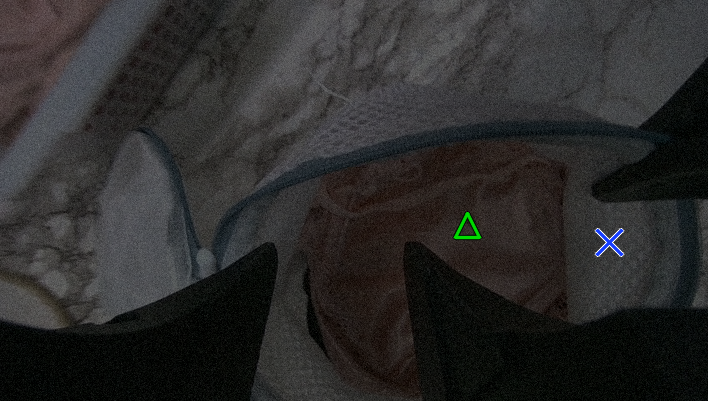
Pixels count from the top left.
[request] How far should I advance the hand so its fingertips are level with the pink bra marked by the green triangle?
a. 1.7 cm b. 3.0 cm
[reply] b
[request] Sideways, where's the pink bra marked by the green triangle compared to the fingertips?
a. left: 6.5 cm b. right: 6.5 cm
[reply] b
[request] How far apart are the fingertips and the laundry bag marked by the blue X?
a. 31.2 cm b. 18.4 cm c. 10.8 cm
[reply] c
